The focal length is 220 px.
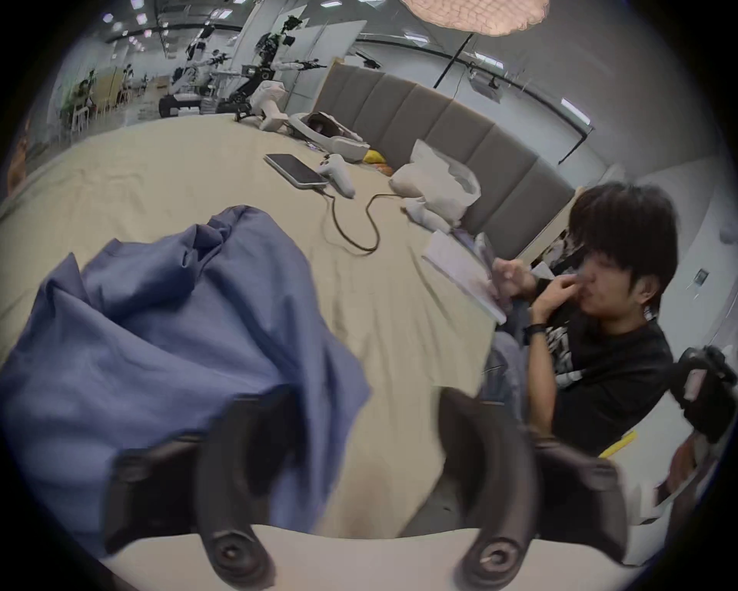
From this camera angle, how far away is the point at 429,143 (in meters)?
0.58

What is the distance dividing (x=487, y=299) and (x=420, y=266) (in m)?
0.16

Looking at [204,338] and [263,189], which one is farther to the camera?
[263,189]

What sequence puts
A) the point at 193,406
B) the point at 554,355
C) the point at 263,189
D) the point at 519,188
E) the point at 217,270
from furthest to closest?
the point at 519,188 → the point at 554,355 → the point at 263,189 → the point at 217,270 → the point at 193,406

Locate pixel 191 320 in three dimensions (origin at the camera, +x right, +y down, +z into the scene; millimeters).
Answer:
(-122, 17, 116)

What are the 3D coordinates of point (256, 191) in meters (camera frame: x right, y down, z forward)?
(-0.168, -0.157, 0.272)

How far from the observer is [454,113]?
1.621ft

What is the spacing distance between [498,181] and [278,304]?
0.68 m

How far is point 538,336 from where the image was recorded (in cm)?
36.1

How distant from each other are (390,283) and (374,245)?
7.3 cm

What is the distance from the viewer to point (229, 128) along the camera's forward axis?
420 millimetres

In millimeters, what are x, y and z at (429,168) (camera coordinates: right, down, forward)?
(173, -365, 540)

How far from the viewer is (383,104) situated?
0.60 m

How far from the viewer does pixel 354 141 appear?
1.698 feet

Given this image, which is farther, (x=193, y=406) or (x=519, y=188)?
(x=519, y=188)

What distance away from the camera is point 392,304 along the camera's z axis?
250mm

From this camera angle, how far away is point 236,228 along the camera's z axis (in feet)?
0.58

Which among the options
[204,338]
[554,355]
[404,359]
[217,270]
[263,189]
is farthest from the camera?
[554,355]

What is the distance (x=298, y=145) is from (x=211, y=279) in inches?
21.52

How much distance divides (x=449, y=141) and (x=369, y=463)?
0.78 m

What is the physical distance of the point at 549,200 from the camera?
452 mm

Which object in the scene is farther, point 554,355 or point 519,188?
point 519,188

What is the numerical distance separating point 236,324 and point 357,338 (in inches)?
4.12
